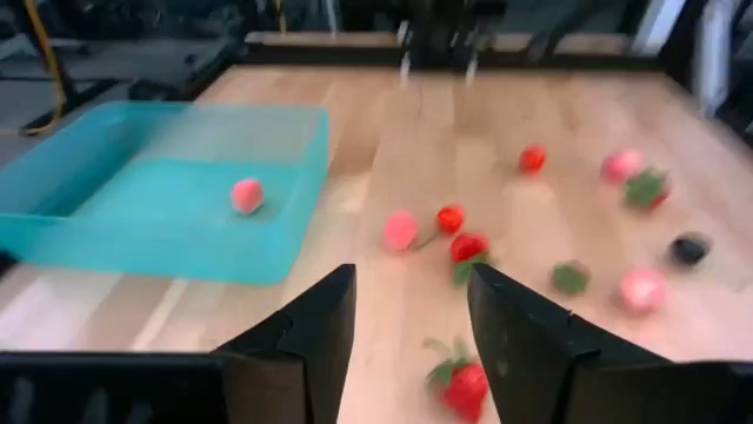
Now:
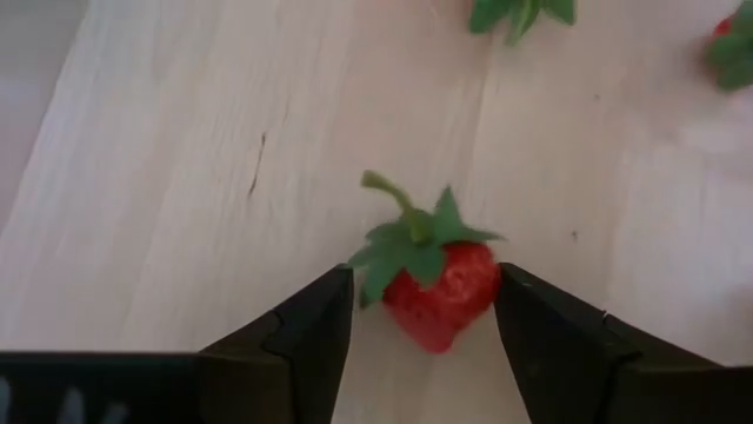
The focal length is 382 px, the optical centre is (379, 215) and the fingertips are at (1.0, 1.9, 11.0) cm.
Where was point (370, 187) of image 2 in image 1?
[425, 348]
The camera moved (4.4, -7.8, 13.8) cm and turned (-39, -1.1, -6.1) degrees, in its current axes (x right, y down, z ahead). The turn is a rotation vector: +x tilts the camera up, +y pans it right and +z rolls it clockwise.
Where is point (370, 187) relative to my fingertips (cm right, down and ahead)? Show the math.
In image 1: (425, 348)
Lens distortion: small
Without the rotation = (425, 348) rotated by (39, 1.1, 6.1) degrees = (433, 83)
Parallax in y = 83 - 187 = -104 px
Pixels from centre = 83 - 215 = -132 px
Depth = (focal length × move down - pixels from centre × move ahead) / parallax = (382 × (-7.8) - (-132) × 13.8) / (-104) = (-2979.6 - (-1821.6)) / (-104) = -1158 / (-104) = 11.1 cm
Right of the camera = (x - centre x) × depth / focal length = (370 - 379) × 11.1 / 382 = -0.3 cm
Down from the camera = (y - centre y) × depth / focal length = (187 - 215) × 11.1 / 382 = -0.8 cm
Offset = (right, down, depth) - fingertips = (-0.3, -0.8, 11.1) - (1.0, 1.9, 11.0) = (-1.3, -2.7, 0.1) cm
Between the fingers? no
